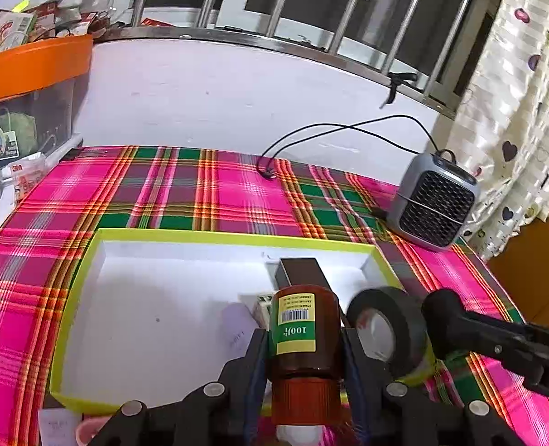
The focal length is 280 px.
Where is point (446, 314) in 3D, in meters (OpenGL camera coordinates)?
(0.114, -0.058, -0.151)

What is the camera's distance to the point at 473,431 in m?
0.042

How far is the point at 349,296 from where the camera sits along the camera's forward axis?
0.258 metres

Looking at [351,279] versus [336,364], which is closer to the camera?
[336,364]

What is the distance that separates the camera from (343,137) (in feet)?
2.070

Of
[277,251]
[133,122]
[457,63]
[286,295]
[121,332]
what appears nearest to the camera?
[286,295]

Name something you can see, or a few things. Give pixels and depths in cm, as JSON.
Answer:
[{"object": "yellow-rimmed white cardboard tray", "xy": [82, 308], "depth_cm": 16.7}]

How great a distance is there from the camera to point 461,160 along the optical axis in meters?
0.572

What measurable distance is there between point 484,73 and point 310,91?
0.446 m

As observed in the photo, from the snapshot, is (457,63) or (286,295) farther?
(457,63)

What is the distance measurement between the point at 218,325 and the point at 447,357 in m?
0.170

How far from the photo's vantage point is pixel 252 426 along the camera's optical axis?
2.62 inches

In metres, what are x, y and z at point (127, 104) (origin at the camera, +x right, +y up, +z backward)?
(-0.311, 0.257, -0.487)

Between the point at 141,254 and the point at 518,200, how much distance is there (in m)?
1.066

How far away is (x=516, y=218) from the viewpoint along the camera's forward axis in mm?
714

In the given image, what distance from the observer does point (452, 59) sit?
59.6 centimetres

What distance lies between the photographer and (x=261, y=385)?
0.084 meters

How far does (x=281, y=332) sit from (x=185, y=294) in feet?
0.461
